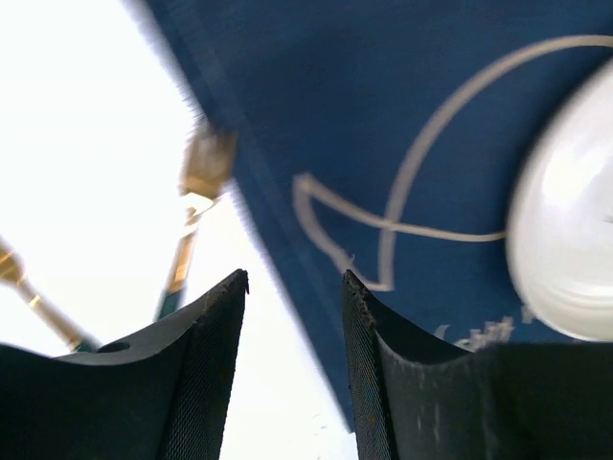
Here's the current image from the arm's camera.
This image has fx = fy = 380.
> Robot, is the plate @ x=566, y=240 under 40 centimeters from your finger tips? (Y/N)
Y.
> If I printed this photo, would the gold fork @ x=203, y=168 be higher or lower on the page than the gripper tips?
Higher.
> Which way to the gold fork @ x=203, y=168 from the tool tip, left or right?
Left.
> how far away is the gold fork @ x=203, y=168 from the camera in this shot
Roughly 20.9 centimeters.
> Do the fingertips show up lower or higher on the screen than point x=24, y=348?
Higher.
